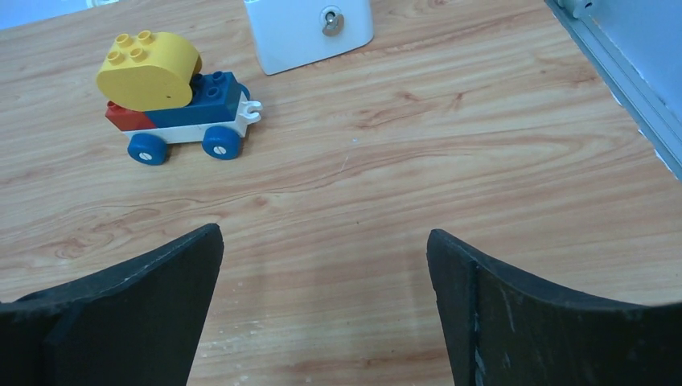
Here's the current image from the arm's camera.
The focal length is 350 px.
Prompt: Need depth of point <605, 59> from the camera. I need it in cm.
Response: Around 27.3 cm

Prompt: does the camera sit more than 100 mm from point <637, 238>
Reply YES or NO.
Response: YES

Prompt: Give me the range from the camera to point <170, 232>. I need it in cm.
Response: Around 24.7 cm

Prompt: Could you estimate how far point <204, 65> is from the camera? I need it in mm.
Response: Around 338 mm

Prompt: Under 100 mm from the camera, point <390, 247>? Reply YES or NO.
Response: NO

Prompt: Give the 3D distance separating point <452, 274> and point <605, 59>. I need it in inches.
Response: Around 10.7 in

